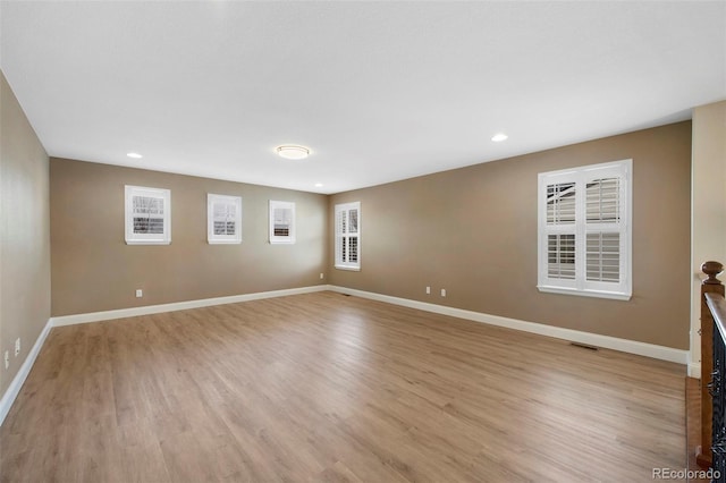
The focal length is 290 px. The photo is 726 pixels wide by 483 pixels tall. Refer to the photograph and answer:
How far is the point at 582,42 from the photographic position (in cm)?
183

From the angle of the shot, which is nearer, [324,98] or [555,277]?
[324,98]

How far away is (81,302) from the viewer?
4.54 meters

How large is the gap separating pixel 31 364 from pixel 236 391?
2.31 meters

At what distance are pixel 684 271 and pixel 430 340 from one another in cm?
276

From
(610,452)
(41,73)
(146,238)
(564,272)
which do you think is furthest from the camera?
(146,238)

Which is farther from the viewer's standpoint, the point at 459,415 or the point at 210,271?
the point at 210,271

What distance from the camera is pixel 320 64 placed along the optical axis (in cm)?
205

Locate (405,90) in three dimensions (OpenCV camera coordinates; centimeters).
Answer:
(35, -125, 240)

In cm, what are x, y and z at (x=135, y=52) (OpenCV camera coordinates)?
(-149, -124, 192)

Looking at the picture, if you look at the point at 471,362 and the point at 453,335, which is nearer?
the point at 471,362

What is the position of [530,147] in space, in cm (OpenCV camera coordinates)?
(224, -125, 390)

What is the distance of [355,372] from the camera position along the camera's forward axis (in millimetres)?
2840

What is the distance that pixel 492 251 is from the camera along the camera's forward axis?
450cm

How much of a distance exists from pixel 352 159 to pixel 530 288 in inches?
125

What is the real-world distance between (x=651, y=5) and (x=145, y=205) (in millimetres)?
6452

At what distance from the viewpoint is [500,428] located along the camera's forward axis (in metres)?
1.99

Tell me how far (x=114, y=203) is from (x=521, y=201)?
6410 mm

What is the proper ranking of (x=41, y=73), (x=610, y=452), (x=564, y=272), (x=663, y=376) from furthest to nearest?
(x=564, y=272) > (x=663, y=376) > (x=41, y=73) > (x=610, y=452)

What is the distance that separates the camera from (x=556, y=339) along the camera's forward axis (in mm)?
3779

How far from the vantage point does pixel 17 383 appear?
2463 mm

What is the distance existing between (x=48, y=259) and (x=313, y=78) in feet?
15.6

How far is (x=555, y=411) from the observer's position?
2.20m
